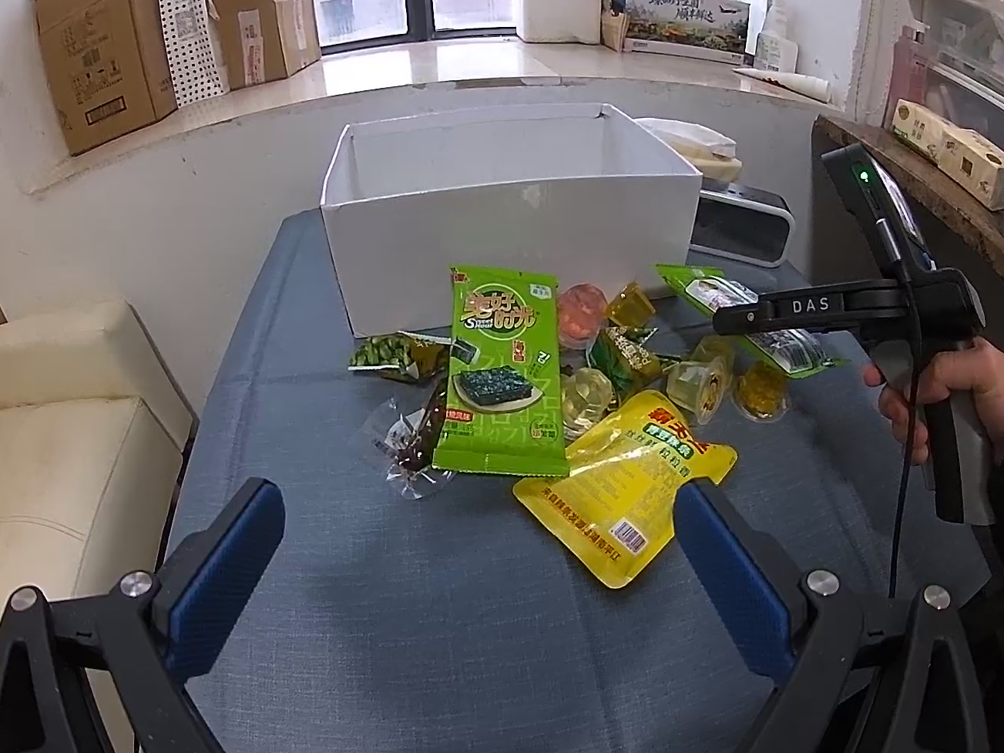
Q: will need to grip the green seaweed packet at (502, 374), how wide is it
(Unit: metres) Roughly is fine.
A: I'd put it at 0.07 metres.
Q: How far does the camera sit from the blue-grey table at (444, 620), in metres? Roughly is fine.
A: Its depth is about 0.21 metres.
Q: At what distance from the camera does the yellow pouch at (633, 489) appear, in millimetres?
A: That's 251 millimetres.
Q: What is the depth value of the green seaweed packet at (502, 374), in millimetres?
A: It's 289 millimetres away.
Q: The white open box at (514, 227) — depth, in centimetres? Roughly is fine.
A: Maybe 33 centimetres.
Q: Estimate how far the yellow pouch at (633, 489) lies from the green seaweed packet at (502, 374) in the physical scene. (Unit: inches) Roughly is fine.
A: My estimate is 4 inches.
